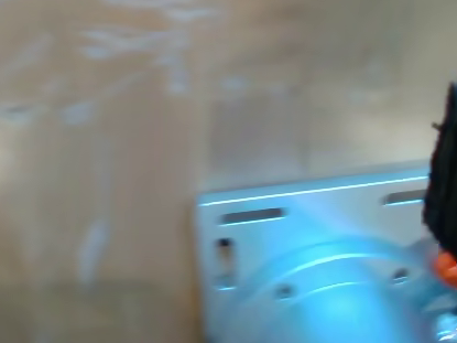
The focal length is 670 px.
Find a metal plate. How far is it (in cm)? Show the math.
Position in the image: (317, 264)
Edges: (200, 277), (432, 256)
Size in the image = √((432 − 200)² + (277 − 256)²) = 233 px
True size ≈ 12.0 cm
Depth = focal length × true size / size in the image = 670 × 12.0 / 233 = 34.5 cm
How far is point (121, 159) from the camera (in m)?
0.322
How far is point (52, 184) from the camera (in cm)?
32.2
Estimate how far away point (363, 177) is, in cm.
33.3
